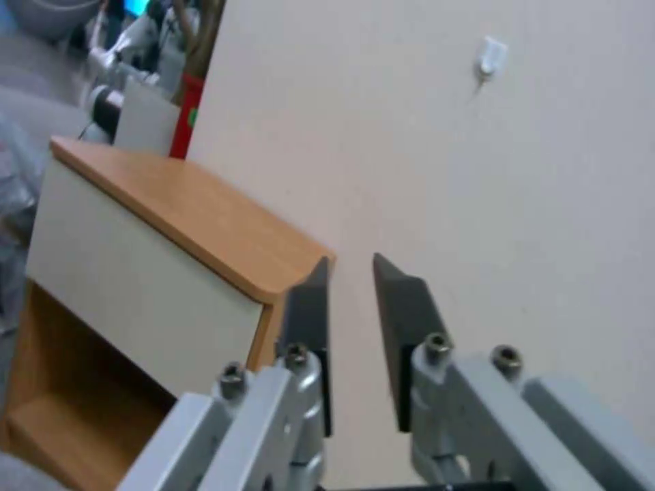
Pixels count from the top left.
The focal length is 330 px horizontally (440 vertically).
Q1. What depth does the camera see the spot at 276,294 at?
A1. ~15.4in.

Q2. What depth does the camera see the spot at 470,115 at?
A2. ~23.6in.

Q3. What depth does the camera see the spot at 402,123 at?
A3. ~24.9in.

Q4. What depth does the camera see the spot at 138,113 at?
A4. ~40.5in.

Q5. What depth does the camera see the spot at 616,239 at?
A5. ~21.8in.

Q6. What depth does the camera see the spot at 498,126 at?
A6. ~23.2in.

